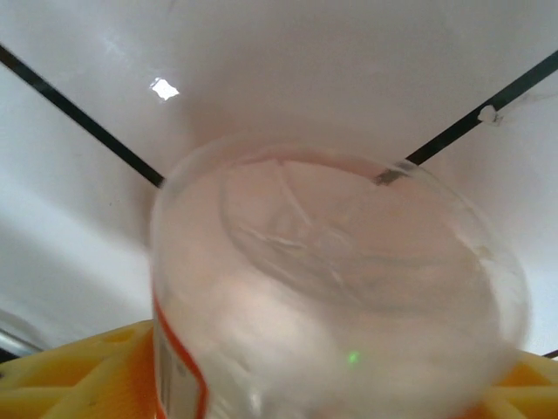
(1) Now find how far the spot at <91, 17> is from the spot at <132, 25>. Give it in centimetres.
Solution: 0.8 centimetres
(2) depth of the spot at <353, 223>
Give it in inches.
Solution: 3.4 inches
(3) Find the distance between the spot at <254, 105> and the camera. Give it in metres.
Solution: 0.078 metres
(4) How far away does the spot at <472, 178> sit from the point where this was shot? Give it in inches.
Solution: 3.4 inches
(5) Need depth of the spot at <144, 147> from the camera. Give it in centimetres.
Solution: 8.6 centimetres
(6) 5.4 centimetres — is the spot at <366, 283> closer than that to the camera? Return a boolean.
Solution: False
